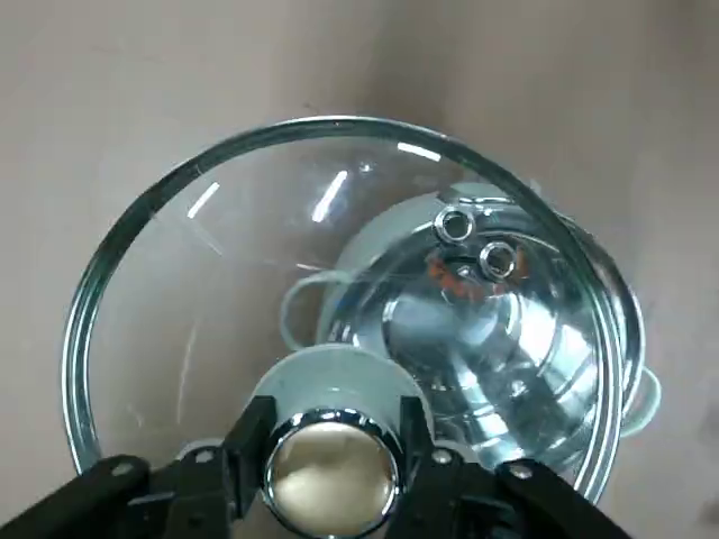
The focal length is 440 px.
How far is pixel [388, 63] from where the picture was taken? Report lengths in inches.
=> 15.3
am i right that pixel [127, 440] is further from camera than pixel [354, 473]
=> yep
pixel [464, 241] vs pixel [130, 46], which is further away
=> pixel [130, 46]
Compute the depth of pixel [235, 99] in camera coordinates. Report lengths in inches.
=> 15.4
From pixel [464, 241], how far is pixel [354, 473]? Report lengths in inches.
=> 4.6
